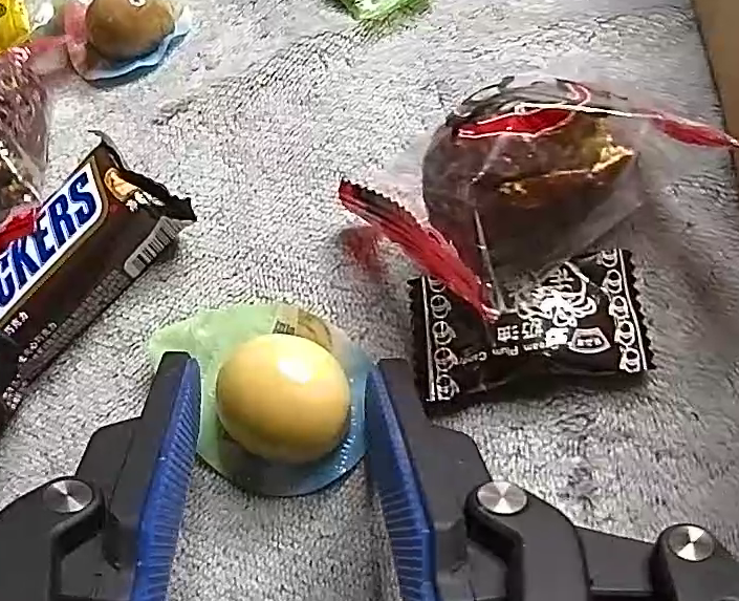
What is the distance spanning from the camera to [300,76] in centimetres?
17.0

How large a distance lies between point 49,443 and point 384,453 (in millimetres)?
84

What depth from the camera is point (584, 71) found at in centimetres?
16.2

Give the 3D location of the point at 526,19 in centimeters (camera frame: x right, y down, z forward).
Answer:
(4.8, -7.9, 17.0)

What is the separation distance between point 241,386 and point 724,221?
119 millimetres

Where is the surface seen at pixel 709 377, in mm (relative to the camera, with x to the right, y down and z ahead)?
(76, 19, 130)

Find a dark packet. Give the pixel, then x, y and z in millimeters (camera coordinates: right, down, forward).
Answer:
(535, 324), at (34, 5, 131)

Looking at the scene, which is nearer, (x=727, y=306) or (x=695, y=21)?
(x=727, y=306)

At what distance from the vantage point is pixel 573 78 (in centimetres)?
16.1

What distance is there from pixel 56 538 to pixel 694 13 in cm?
20.3

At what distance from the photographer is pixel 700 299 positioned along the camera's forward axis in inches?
5.35

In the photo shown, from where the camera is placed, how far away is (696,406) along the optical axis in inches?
5.03

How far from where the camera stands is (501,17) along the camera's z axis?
171 mm

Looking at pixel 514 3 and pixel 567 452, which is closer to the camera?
pixel 567 452

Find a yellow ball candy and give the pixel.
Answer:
(282,399)

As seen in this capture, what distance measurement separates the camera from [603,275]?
5.36 inches

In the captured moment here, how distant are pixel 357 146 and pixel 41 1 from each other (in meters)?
0.15

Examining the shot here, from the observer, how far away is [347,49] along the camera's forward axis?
0.565 feet

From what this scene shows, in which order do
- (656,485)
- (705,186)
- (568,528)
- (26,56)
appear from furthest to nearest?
(26,56) → (705,186) → (656,485) → (568,528)
